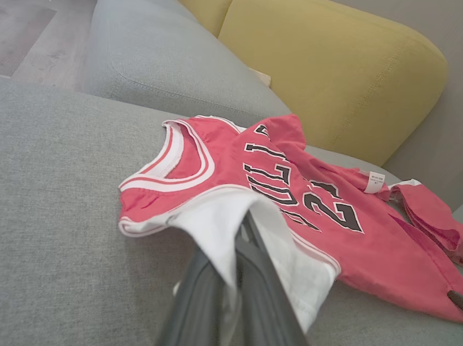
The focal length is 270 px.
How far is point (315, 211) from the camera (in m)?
0.298
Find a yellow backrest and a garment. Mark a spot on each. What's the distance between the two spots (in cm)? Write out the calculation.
Yellow backrest: at (357, 70), depth ≈ 70.4 cm
Garment: at (221, 160), depth ≈ 28.9 cm
Gap across the image ≈ 45.1 cm
Depth gap = 70.4 - 28.9 = 41.5 cm
Total distance = sqrt(gap across the image^2 + depth gap^2) = sqrt(45.1^2 + 41.5^2) = 61.3 cm
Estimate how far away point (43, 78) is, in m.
1.036
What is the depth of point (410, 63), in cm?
65.7
